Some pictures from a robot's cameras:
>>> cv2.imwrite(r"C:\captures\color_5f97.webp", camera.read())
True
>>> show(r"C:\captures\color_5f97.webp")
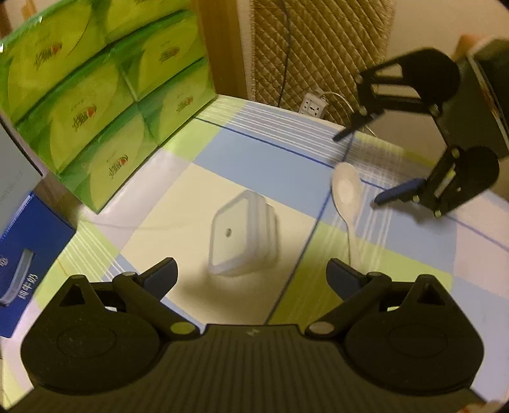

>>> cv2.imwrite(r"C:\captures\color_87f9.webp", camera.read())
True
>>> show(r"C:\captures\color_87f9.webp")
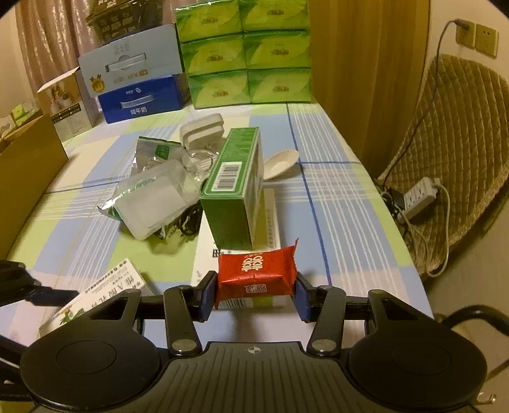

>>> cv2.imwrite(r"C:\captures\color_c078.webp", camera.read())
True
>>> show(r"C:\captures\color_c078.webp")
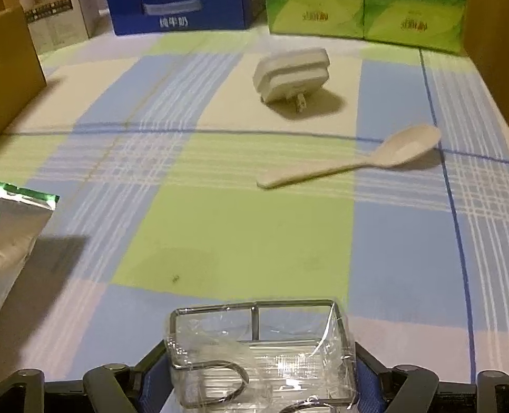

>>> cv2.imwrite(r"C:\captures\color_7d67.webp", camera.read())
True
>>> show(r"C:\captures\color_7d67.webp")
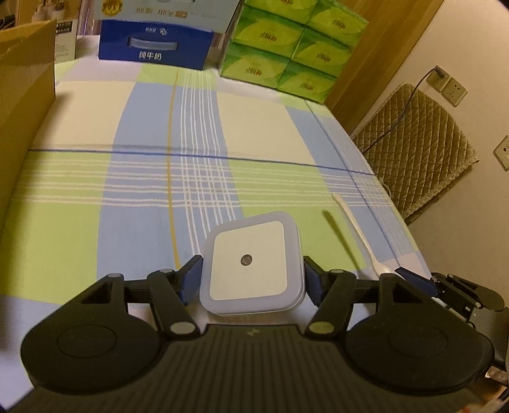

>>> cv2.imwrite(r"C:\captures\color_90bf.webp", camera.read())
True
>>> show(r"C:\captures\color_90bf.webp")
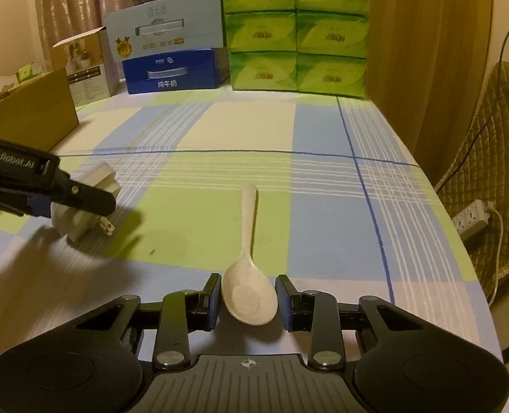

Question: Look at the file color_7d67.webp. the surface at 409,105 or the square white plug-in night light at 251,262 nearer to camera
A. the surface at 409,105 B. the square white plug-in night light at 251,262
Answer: B

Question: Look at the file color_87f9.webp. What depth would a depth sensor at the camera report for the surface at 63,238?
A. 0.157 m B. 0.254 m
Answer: B

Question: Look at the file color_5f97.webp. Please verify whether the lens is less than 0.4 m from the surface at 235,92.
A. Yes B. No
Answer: B

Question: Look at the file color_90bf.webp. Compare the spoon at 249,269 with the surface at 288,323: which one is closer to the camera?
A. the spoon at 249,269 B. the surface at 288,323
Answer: B

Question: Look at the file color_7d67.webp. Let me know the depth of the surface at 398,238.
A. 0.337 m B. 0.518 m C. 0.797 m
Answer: A

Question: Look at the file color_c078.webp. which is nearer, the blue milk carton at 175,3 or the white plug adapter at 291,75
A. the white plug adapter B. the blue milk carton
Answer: A

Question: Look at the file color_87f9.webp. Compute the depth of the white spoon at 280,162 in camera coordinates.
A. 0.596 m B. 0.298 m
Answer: B

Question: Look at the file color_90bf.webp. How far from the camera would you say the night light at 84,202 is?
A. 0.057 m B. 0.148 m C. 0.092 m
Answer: B

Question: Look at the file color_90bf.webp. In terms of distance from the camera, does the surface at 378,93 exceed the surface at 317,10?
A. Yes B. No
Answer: A

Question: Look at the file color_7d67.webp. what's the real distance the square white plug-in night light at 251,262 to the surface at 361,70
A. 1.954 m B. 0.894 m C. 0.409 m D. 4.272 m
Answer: B

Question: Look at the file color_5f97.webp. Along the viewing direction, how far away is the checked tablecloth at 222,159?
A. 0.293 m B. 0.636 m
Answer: A

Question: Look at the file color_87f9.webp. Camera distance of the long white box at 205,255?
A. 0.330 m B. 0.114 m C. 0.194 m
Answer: C

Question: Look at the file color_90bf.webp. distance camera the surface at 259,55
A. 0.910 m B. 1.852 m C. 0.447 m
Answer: C

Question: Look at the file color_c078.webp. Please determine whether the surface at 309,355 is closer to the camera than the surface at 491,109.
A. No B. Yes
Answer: B

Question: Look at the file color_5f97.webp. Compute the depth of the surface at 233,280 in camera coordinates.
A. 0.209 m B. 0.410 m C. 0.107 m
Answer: A

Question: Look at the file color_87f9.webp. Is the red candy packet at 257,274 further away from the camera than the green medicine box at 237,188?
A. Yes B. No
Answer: B

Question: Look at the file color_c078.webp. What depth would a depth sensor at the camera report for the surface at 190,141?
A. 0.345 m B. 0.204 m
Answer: A

